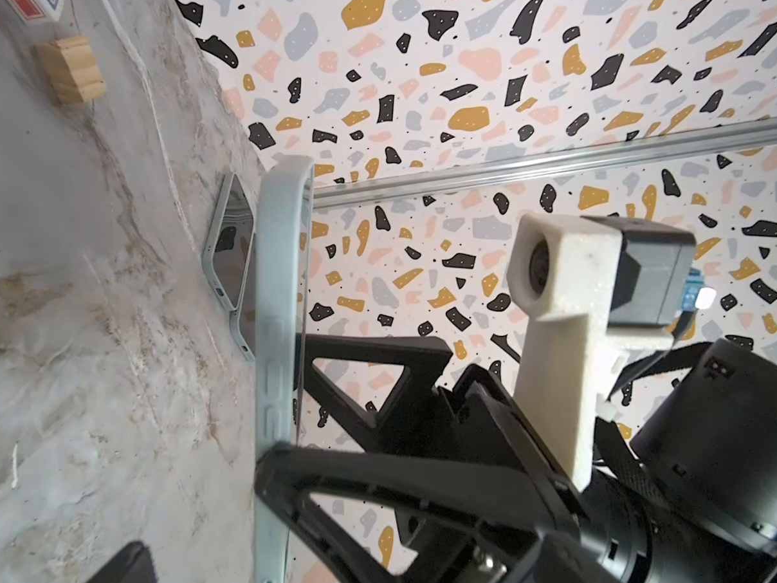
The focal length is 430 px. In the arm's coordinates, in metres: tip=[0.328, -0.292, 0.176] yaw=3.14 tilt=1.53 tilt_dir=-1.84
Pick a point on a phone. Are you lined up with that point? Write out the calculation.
Phone: at (226, 255)
Spot straight below the gripper: left of the image
Error right in the image ≈ 0.133 m
Error up in the image ≈ 0.346 m
Image right, in the arm's axes = (cos(yaw), sin(yaw)) = (cos(3.14), sin(3.14)) = (-1.000, 0.002)
Image up, in the arm's axes = (-sin(yaw), cos(yaw)) = (-0.002, -1.000)
Move = error right * image right + error up * image up = 0.133 * (-1.000, 0.002) + 0.346 * (-0.002, -1.000) = (-0.134, -0.346) m
Target = tip + move = (0.328, -0.292) + (-0.134, -0.346) = (0.194, -0.638) m
Length of the move = sqrt((-0.134)^2 + (-0.346)^2) = 0.371 m
Lined up (within 0.02 m)? 0.371 >= 0.02, so no
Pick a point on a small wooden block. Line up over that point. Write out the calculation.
Small wooden block: at (67, 59)
Spot straight below the gripper: left of the image
Error right in the image ≈ -0.065 m (measured parallel to the ground, though from here the point appears right of the landing spot)
Error up in the image ≈ 0.237 m
Image right, in the arm's axes = (cos(yaw), sin(yaw)) = (cos(3.14), sin(3.14)) = (-1.000, 0.002)
Image up, in the arm's axes = (-sin(yaw), cos(yaw)) = (-0.002, -1.000)
Move = error right * image right + error up * image up = -0.065 * (-1.000, 0.002) + 0.237 * (-0.002, -1.000) = (0.065, -0.237) m
Target = tip + move = (0.328, -0.292) + (0.065, -0.237) = (0.393, -0.529) m
Length of the move = sqrt(0.065^2 + (-0.237)^2) = 0.246 m
Lined up before the move (within 0.02 m)? 0.246 >= 0.02, so no
